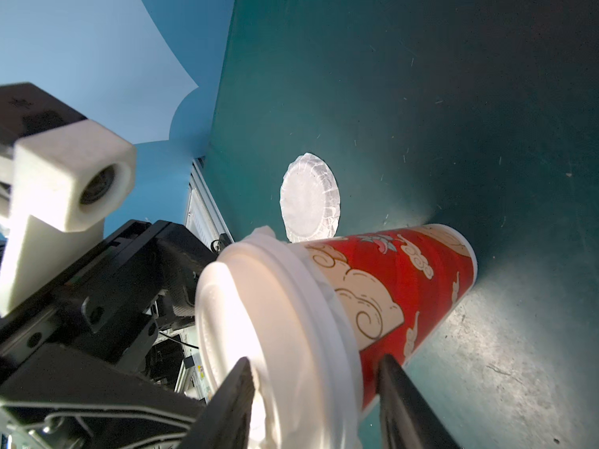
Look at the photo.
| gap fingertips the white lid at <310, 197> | 24.4 centimetres. |
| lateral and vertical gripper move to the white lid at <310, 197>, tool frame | 0.1 centimetres left, then 3.0 centimetres down. |
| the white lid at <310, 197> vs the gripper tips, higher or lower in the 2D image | Higher. |
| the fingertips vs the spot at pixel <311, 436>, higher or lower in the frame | Higher. |
